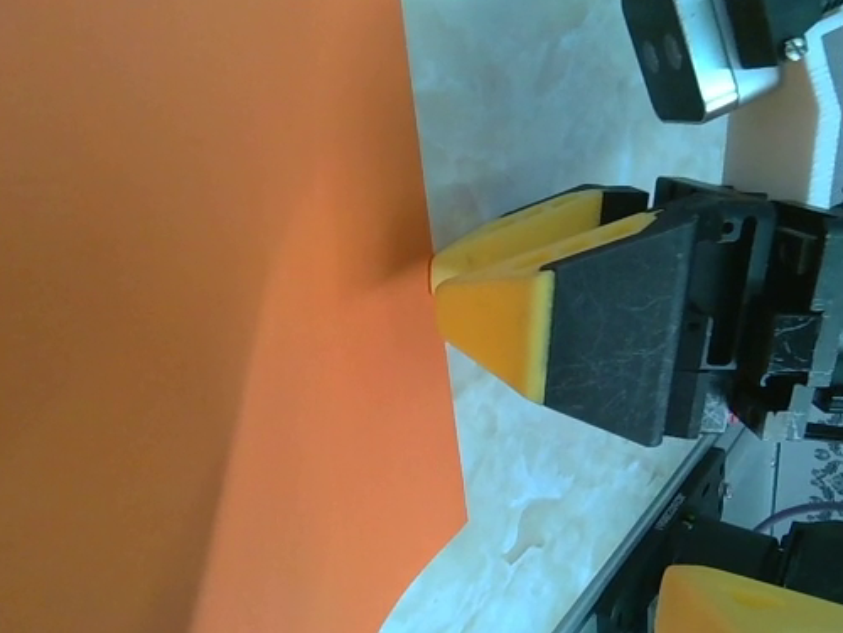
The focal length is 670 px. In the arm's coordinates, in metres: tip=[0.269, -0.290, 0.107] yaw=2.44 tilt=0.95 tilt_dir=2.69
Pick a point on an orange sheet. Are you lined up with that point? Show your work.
Orange sheet: at (182, 389)
Going straight down, the gripper lands at: (113, 442)
Gap right in the picture: about 0.018 m
Gap up in the picture: about 0.008 m
Picture right, in the arm's axes = (cos(yaw), sin(yaw)) = (cos(2.44), sin(2.44)) = (-0.764, 0.645)
Picture up, in the arm's axes = (-sin(yaw), cos(yaw)) = (-0.645, -0.764)
Move = gap right * picture right + gap up * picture up = 0.018 * (-0.764, 0.645) + 0.008 * (-0.645, -0.764) = (-0.019, 0.005) m
New position = tip + move = (0.269, -0.290) + (-0.019, 0.005) = (0.250, -0.285) m
Distance to move = sqrt((-0.019)^2 + 0.005^2) = 0.01965 m
Lined up (within 0.02 m)? 0.01965 < 0.02, so yes
